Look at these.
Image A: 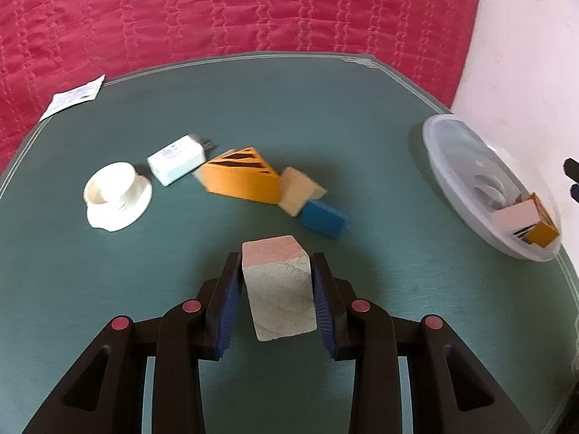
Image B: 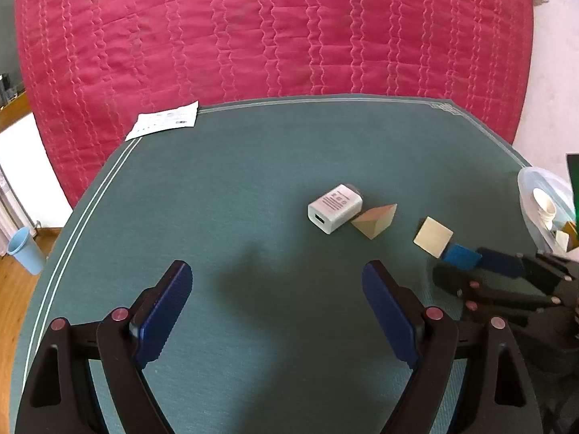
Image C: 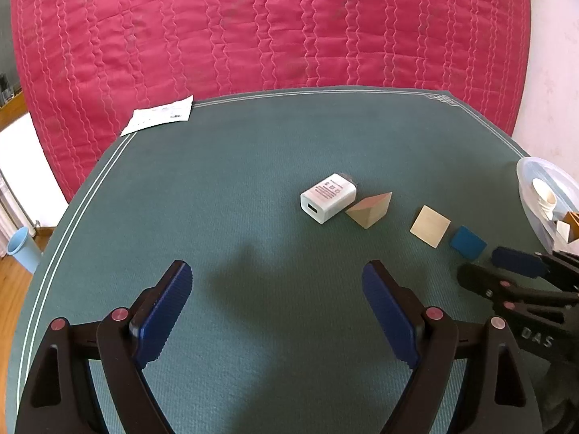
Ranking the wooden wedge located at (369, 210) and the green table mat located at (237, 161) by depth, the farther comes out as the green table mat.
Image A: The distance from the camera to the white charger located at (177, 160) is 19 cm.
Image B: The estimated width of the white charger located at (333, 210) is 3 cm.
